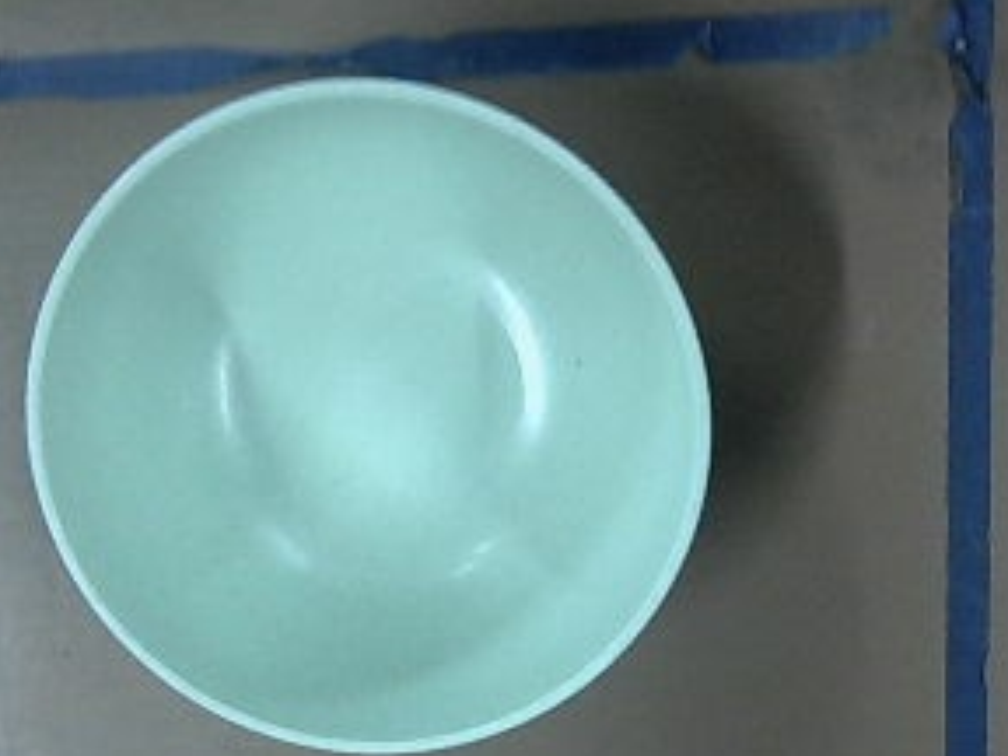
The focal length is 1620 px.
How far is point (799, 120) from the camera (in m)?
0.356
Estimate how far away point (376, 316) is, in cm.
36.1
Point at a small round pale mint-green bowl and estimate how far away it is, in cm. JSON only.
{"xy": [369, 369], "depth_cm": 36.5}
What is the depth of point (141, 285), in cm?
33.1
